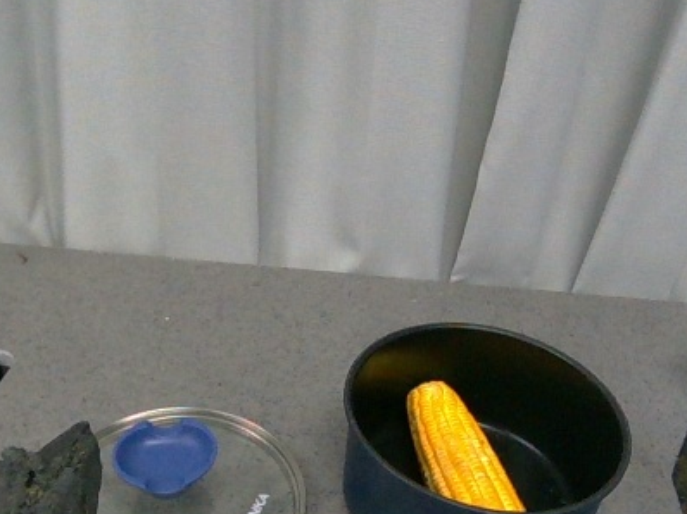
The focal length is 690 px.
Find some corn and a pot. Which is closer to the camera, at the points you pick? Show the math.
Corn: at (463, 468), depth ≈ 39.9 cm
Pot: at (554, 425), depth ≈ 48.1 cm
Comparison: 39.9 < 48.1
Closer to the camera: corn
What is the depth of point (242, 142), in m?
0.645
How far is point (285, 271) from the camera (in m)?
0.713
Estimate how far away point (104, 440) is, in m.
0.492
